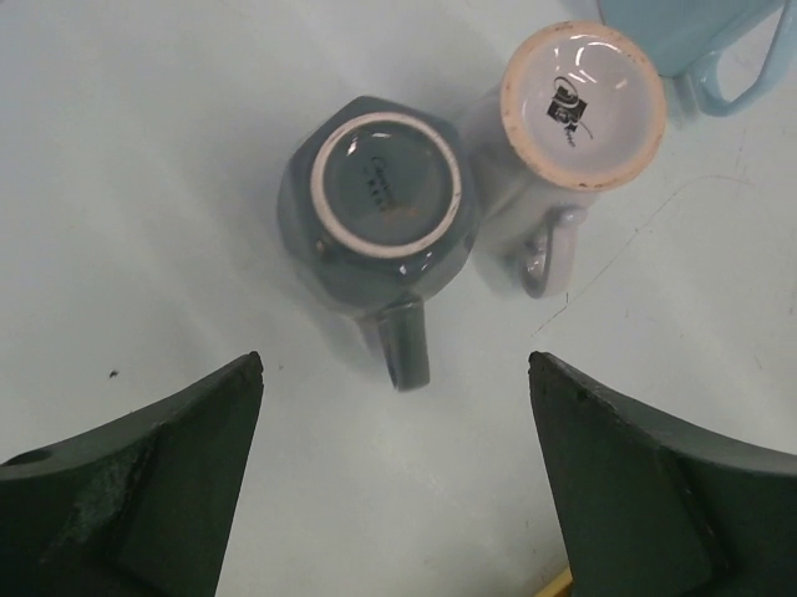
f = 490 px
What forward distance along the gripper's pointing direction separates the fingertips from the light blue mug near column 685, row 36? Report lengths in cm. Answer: Approx. 18.7 cm.
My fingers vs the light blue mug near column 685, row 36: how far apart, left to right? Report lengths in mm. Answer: About 151 mm to the right, I think.
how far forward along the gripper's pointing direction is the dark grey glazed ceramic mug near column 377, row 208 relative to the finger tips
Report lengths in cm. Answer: Around 3.8 cm forward.
